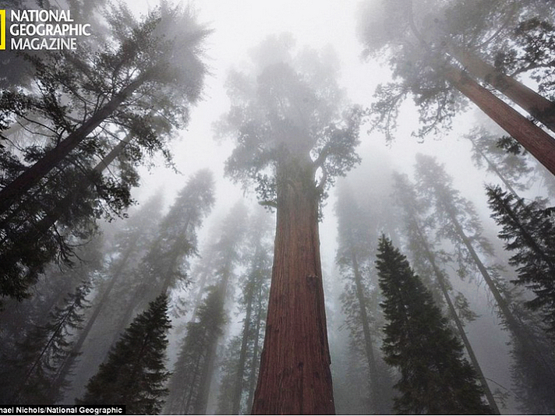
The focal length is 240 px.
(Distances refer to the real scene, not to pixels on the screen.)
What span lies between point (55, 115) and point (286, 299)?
584 centimetres

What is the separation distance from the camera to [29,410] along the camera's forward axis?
195 inches

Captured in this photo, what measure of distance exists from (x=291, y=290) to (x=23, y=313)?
65.2 feet

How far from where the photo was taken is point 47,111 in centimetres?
475

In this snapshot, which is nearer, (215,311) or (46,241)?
(46,241)

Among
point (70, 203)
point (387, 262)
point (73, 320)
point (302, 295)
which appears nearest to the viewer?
point (302, 295)

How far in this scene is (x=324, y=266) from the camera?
29.1m

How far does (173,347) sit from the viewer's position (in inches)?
1355

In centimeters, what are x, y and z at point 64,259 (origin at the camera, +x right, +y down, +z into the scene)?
(-515, 126, 576)

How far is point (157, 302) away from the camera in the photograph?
21.4 feet

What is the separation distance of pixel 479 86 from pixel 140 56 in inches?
443

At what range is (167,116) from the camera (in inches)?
362

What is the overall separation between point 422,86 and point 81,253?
937 inches

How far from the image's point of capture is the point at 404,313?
7588 millimetres

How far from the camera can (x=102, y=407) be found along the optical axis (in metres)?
5.46

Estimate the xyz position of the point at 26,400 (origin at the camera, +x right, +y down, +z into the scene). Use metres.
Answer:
(-10.89, 8.40, 10.35)

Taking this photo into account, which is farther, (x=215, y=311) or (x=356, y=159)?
(x=215, y=311)

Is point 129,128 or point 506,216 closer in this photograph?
point 129,128

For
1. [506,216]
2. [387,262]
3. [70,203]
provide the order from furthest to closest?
[506,216] → [387,262] → [70,203]

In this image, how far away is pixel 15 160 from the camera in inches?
250

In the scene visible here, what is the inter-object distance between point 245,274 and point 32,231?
16256mm

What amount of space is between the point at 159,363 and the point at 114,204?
4.24 meters

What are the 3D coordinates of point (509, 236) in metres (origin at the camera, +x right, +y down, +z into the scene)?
(9.45, 1.17, 9.79)
